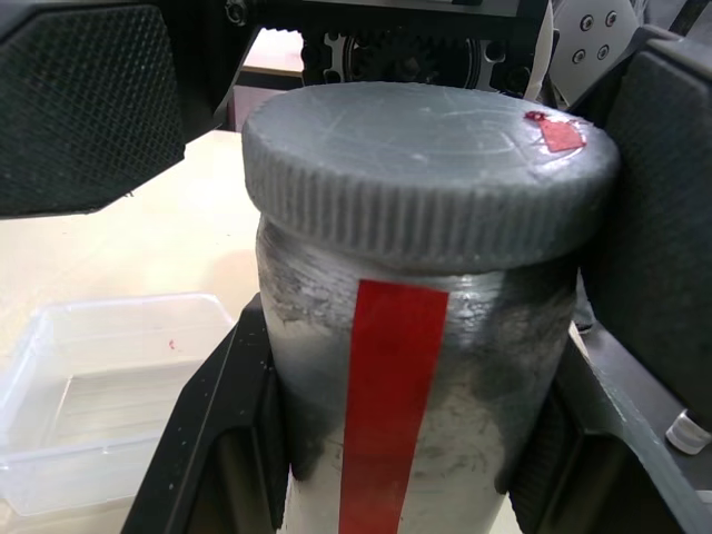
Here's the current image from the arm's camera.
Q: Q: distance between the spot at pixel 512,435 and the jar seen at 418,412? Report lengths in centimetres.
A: 1.6 cm
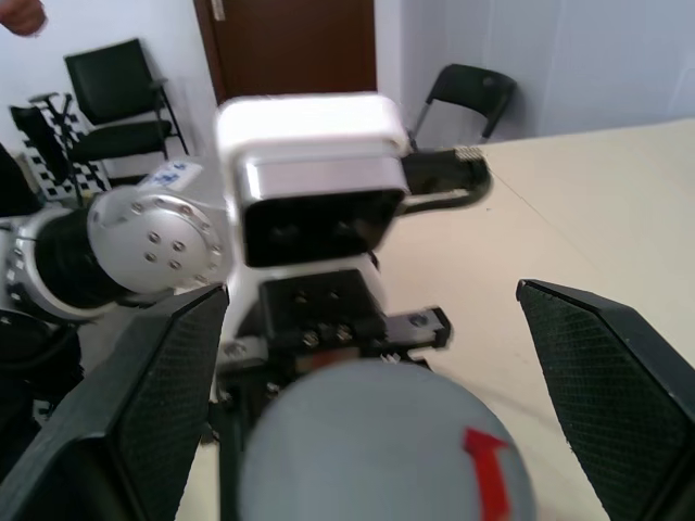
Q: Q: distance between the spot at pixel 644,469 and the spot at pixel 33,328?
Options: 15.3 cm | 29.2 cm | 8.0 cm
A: 29.2 cm
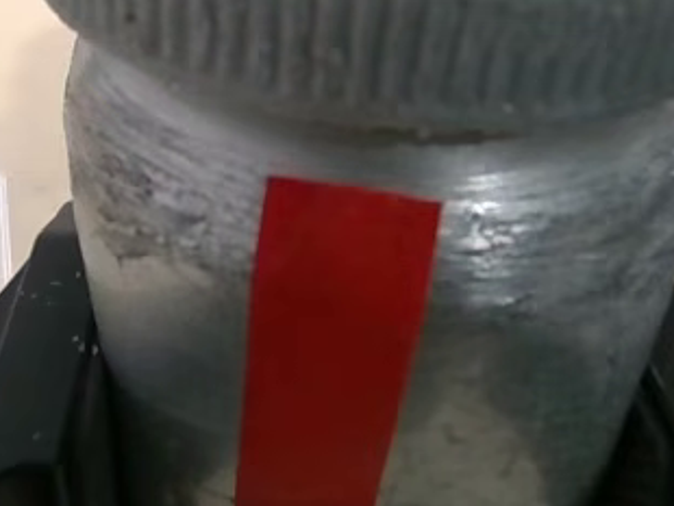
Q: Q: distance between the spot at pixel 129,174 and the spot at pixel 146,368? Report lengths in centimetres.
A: 1.5 cm
